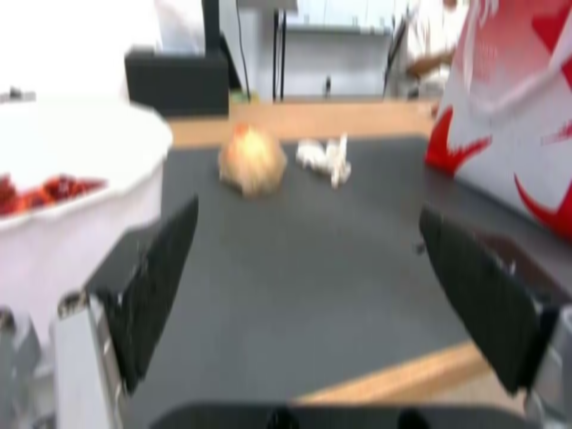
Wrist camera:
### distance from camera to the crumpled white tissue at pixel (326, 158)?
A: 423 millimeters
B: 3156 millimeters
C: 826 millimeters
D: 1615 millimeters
A

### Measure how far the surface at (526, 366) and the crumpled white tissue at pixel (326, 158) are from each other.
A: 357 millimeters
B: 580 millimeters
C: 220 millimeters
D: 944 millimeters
A

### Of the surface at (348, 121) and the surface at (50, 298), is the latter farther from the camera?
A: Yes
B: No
B

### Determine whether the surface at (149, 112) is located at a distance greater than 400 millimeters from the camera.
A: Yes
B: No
B

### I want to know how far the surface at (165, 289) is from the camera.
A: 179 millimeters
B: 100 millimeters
B

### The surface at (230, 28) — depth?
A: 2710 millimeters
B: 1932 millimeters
A

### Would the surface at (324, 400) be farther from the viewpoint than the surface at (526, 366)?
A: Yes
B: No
A

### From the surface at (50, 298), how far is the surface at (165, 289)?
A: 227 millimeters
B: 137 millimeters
B

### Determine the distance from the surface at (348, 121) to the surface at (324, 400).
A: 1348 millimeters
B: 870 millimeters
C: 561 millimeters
C

